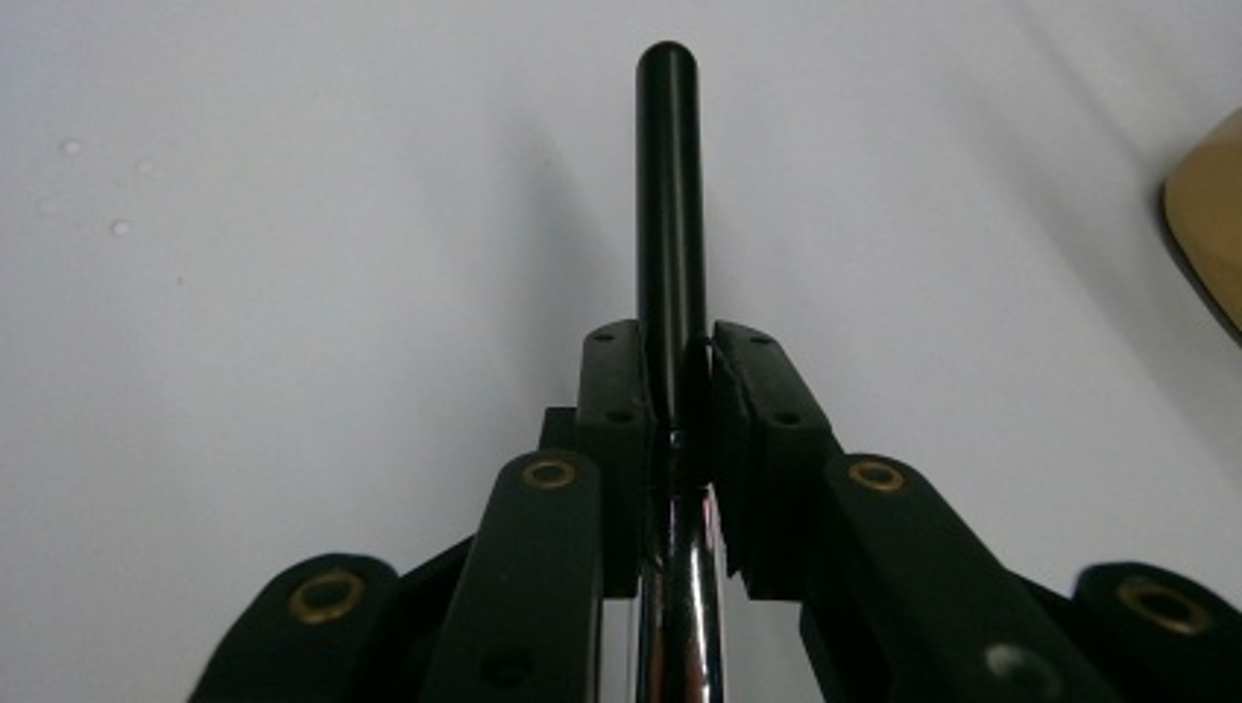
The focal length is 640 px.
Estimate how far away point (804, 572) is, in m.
0.075
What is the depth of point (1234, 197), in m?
0.162
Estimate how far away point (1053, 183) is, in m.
0.183
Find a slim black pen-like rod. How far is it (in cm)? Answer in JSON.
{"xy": [669, 180], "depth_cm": 9.5}
